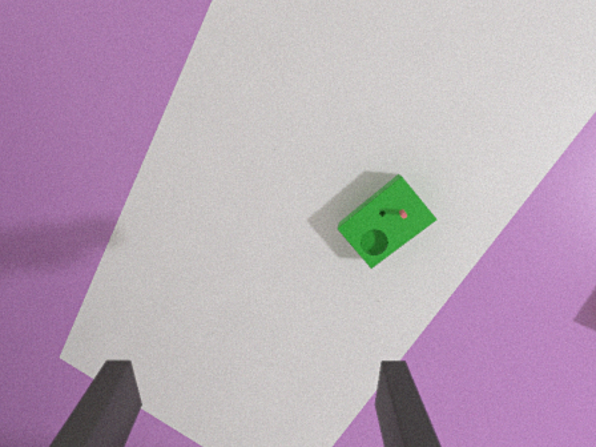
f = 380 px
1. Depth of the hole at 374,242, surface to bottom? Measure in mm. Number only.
10
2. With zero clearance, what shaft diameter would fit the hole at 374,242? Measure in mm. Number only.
22
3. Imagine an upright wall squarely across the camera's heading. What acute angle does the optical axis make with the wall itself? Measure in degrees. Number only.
14
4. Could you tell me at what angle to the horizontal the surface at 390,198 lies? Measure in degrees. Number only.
1
